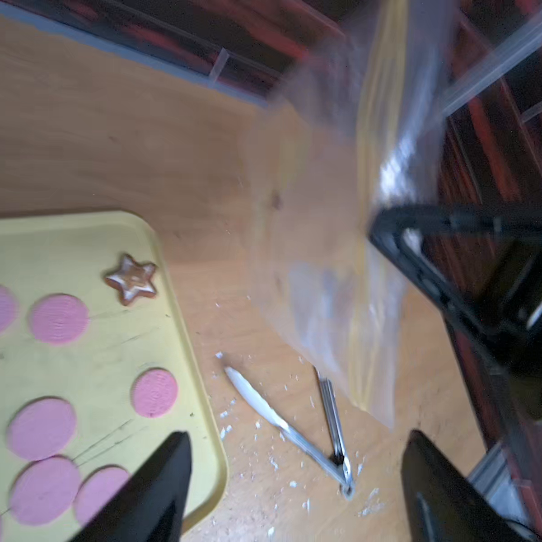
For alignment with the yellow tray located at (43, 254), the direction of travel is left.
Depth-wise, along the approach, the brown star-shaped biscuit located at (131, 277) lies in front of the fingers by 22.4 centimetres.
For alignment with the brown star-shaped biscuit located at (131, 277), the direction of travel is left.
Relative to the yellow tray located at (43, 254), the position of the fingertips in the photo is lower.
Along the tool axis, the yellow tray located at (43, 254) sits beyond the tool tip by 20.2 centimetres.
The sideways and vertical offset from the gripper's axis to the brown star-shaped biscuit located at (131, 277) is 16.9 centimetres left and 6.0 centimetres down.
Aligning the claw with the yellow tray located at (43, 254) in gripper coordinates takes 23.4 centimetres left and 2.6 centimetres down.
